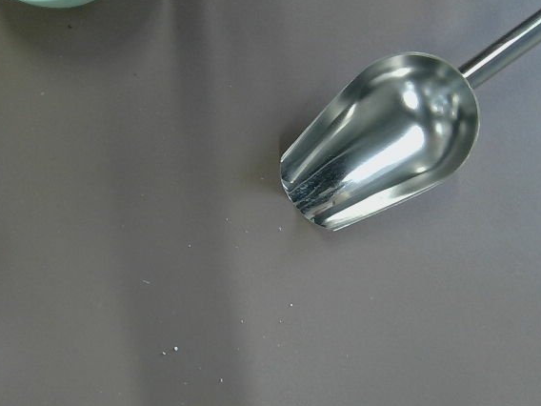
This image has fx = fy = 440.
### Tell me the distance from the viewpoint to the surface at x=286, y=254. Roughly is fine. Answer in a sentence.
Its depth is about 36 centimetres.

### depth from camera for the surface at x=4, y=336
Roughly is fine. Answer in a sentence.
The surface at x=4, y=336 sits about 36 centimetres away.

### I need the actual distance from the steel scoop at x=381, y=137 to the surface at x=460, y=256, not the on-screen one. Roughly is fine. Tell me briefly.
Looks like 12 centimetres.

